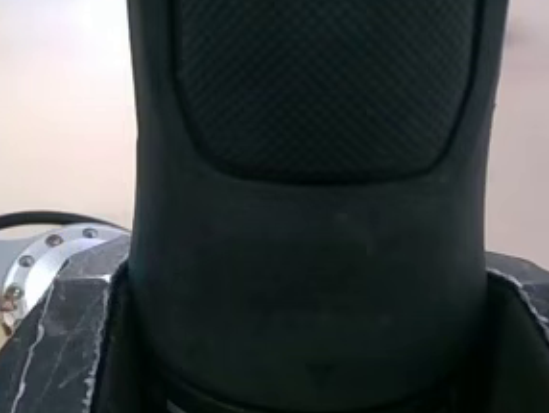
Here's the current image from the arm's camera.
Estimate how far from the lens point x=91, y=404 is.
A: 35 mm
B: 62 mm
B
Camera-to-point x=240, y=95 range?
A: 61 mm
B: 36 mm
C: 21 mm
A
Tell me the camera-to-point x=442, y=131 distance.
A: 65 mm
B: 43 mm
A
